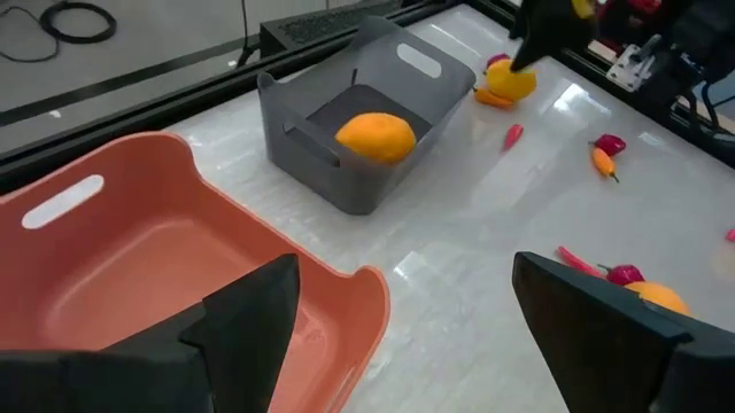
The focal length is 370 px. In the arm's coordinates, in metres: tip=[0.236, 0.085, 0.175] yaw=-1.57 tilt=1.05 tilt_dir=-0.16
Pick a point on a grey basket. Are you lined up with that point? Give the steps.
Grey basket: pixel (365, 80)
Spot straight below the gripper: (314, 402)
Offset right in the picture ~ 0.025 m
Offset up in the picture ~ 0.352 m
Picture right, in the arm's axes = (cos(yaw), sin(yaw)) = (cos(-1.57), sin(-1.57)) = (0.001, -1.000)
Picture up, in the arm's axes = (-sin(yaw), cos(yaw)) = (1.000, 0.001)
Move = offset right * picture right + offset up * picture up = 0.025 * (0.001, -1.000) + 0.352 * (1.000, 0.001) = (0.352, -0.025) m
Target = tip + move = (0.236, 0.085) + (0.352, -0.025) = (0.588, 0.060) m
Length of the move = sqrt(0.352**2 + (-0.025)**2) = 0.353 m
Lined up (within 0.02 m)? 0.353 >= 0.02, so no
